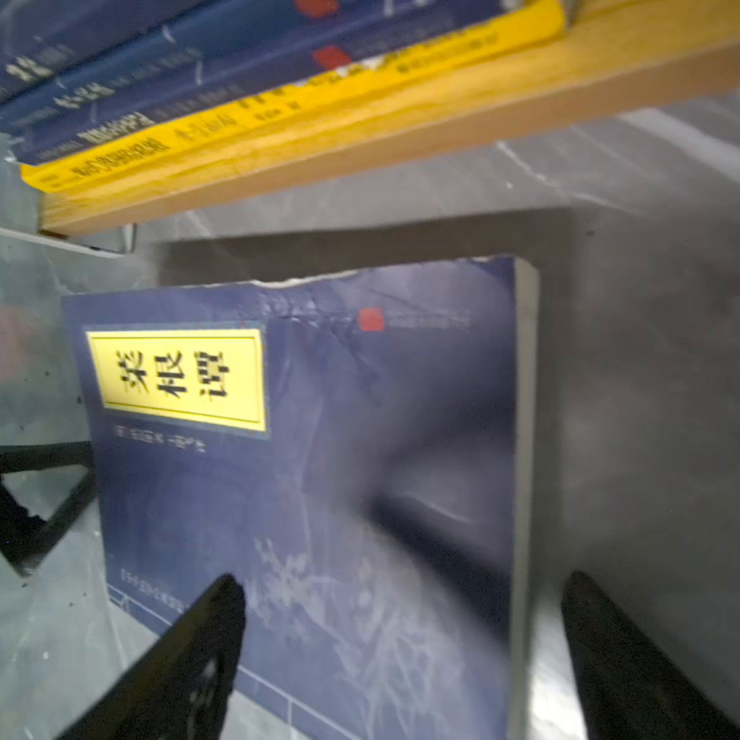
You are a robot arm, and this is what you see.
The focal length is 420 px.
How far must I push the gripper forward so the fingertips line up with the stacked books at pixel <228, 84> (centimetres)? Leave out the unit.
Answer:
4.3
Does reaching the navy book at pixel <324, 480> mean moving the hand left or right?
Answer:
left
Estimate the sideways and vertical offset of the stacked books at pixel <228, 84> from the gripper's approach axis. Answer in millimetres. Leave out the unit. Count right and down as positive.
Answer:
[-35, -96]
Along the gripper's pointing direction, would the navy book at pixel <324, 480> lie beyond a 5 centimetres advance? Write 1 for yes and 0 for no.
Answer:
0
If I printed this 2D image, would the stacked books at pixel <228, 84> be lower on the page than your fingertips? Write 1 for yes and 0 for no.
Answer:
0
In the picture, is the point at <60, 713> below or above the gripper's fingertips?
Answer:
below
